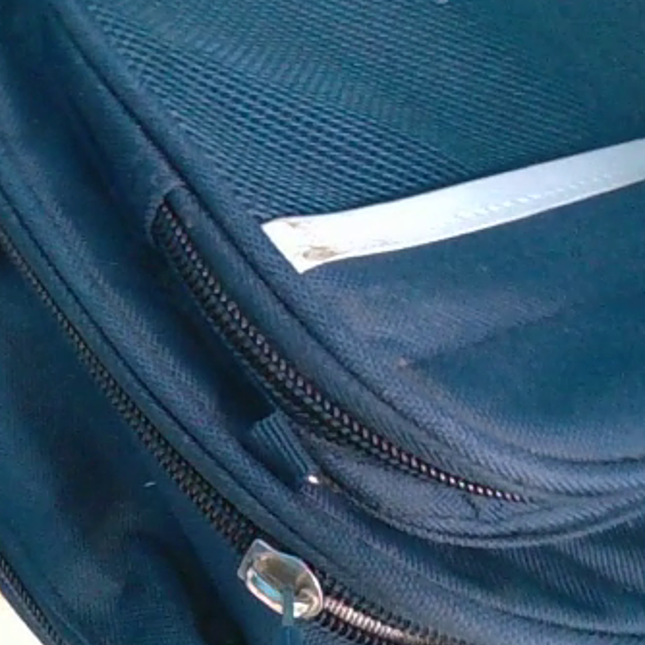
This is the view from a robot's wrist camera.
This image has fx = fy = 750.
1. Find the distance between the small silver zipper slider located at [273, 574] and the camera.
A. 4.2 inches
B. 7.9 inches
A. 4.2 inches
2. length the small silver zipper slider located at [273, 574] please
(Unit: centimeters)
1.3 centimeters.
